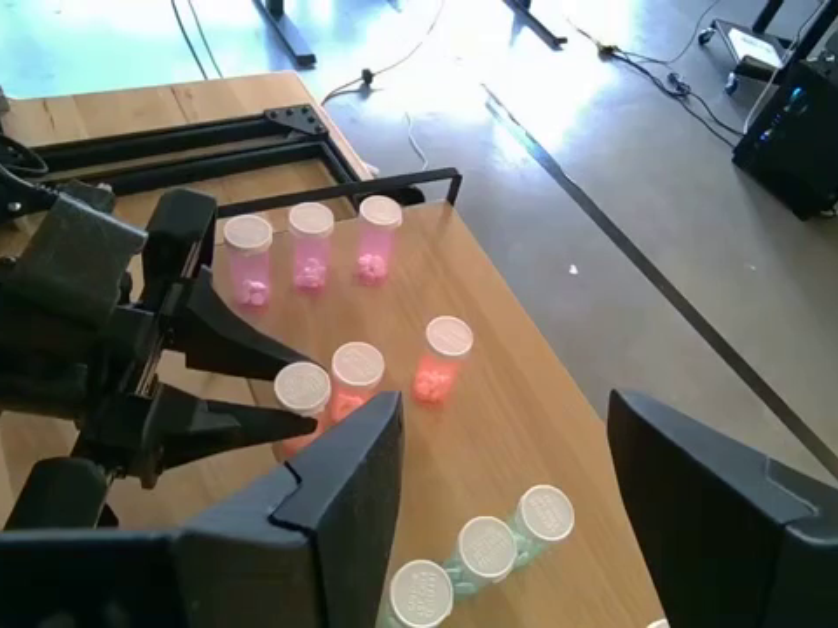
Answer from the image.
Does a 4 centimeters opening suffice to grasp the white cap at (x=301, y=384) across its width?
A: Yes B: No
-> A
